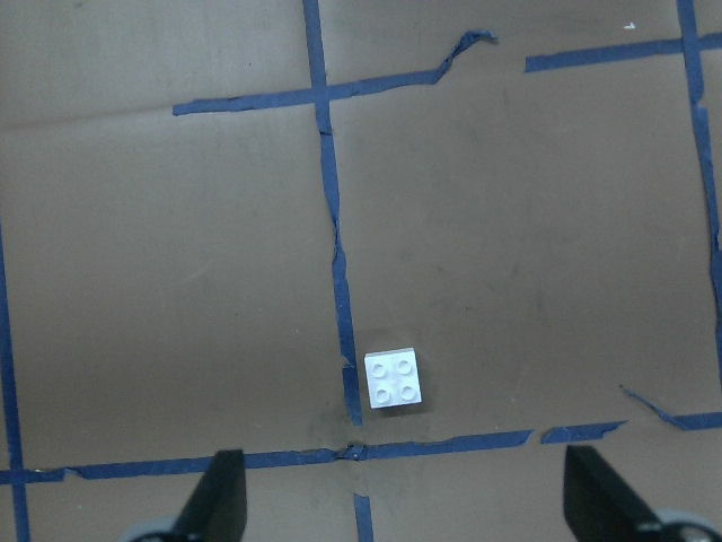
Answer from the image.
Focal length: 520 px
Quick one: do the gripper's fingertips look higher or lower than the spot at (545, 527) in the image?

higher

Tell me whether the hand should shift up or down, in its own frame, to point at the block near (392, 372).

down

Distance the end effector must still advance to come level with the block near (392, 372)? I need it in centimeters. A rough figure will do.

about 16 centimeters

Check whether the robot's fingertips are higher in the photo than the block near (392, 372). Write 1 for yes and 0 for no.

0

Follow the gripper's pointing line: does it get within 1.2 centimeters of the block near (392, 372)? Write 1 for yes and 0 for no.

0

